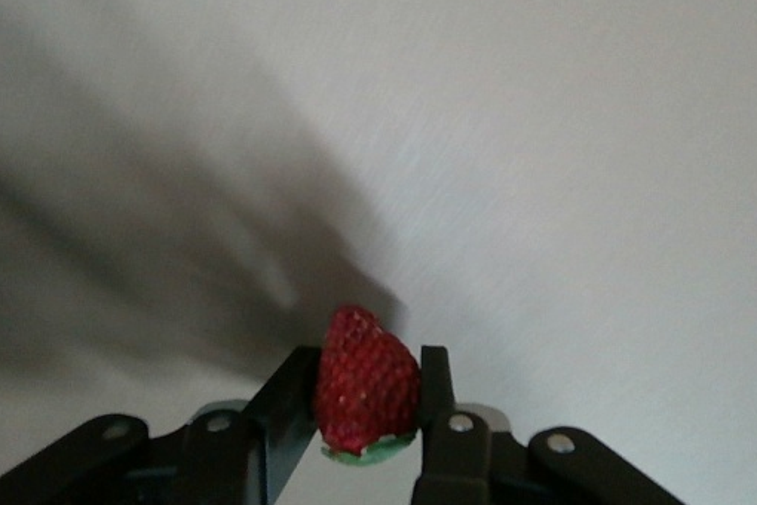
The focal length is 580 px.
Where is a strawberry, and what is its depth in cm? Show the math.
Position in the image: (365, 398)
Edge pixels: (358, 456), (377, 318)
Apparent size = √((377 - 358)² + (456 - 318)²) = 139 px
Actual size ≈ 3.3 cm
Depth = focal length · actual size / apparent size = 580 · 3.3 / 139 = 13.8 cm
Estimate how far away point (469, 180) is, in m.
0.156
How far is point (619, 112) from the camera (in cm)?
16.7
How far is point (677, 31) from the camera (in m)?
0.165
